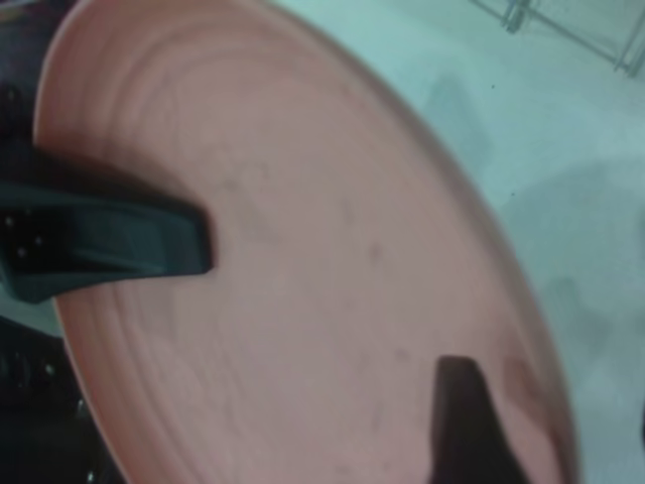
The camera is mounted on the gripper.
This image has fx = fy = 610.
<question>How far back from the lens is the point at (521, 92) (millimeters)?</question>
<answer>283 millimeters</answer>
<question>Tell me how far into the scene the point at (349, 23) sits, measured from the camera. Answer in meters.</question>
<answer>0.36 meters</answer>
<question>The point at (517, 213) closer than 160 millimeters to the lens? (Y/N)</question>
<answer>N</answer>
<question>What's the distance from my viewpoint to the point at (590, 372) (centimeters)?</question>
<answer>27 centimeters</answer>
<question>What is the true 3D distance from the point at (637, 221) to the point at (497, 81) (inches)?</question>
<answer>4 inches</answer>
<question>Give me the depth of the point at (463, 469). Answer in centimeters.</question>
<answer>9 centimeters</answer>
